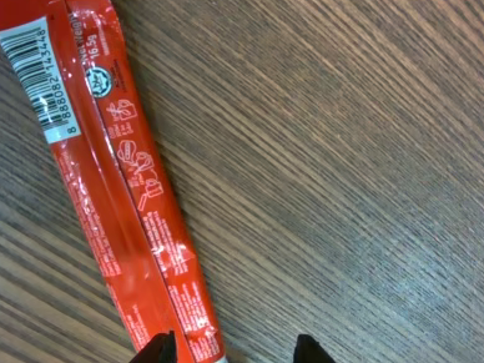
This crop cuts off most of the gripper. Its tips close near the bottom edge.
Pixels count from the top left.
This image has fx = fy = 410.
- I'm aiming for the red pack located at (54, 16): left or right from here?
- left
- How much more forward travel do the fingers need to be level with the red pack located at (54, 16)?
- 1.8 in
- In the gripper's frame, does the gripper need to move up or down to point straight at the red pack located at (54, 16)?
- up
